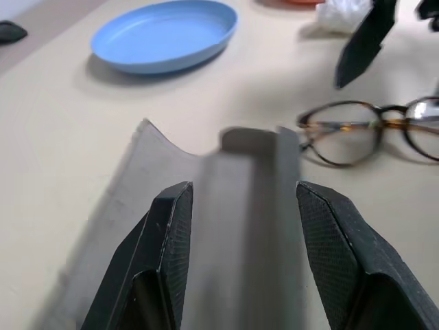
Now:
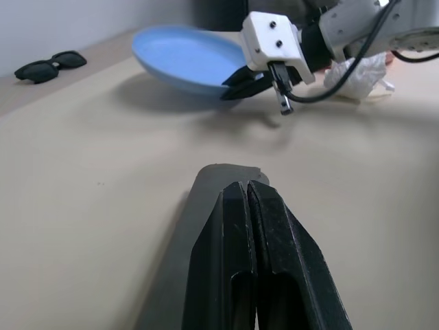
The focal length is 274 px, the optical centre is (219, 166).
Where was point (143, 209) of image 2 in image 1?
hidden
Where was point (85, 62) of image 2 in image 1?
[25, 33]
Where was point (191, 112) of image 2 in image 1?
[178, 73]
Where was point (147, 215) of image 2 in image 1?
hidden
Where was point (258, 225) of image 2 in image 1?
on the gripper
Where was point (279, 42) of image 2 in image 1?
out of view
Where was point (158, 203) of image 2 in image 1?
hidden
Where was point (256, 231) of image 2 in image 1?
on the gripper
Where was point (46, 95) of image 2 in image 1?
out of view
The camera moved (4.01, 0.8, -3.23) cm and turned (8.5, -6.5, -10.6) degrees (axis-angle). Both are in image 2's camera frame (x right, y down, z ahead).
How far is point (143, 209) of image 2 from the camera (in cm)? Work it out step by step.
In image 1: hidden, so can't triangulate
Depth ≈ 22.1 cm
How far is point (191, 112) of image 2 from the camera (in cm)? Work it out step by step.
In image 1: (178, 73)
Lens distortion: small
Without the rotation = (178, 73) rotated by (-8.5, 6.5, 10.6) degrees = (224, 114)
Shift in x = 224 − 191 = 33 px
Pixels from centre = 224 − 219 = 5 px
Depth = (focal length × move right − pixels from centre × move ahead) / shift = (274 × 4.01 − 5 × (-3.23)) / 33 = (1098.74 − (-16.15)) / 33 = 1114.89 / 33 = 33.8 cm
